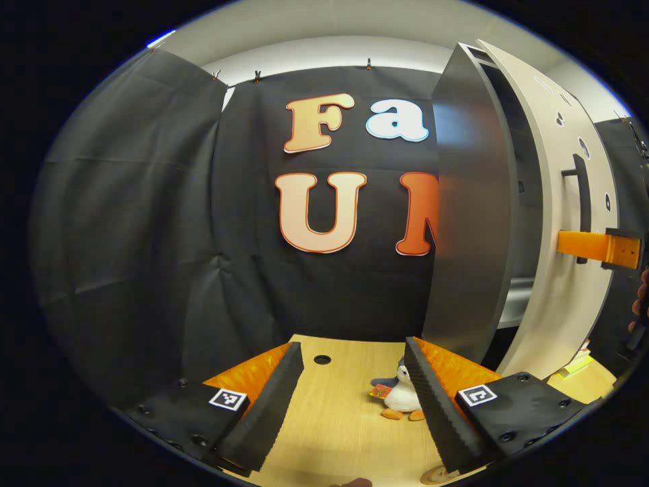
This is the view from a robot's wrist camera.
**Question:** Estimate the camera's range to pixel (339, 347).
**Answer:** 69.9 centimetres.

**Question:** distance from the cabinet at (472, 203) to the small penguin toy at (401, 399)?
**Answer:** 48.9 centimetres.

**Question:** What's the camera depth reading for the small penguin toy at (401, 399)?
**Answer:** 33.2 centimetres.

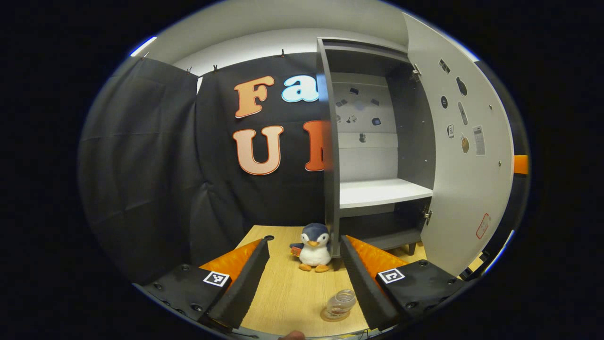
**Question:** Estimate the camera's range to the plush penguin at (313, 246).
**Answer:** 46.8 centimetres.

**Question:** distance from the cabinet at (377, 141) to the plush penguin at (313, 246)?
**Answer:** 57.6 centimetres.

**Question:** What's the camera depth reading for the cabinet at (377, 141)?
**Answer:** 62.7 centimetres.

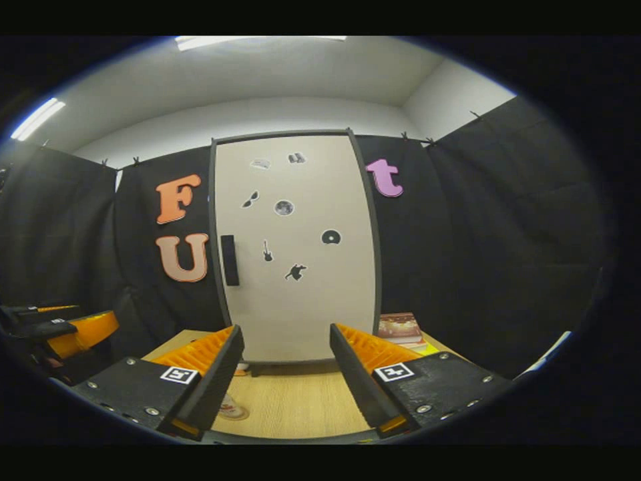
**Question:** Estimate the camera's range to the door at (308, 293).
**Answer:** 32.2 centimetres.

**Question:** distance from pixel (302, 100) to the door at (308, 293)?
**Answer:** 154.7 centimetres.

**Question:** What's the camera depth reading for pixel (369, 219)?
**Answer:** 33.9 centimetres.

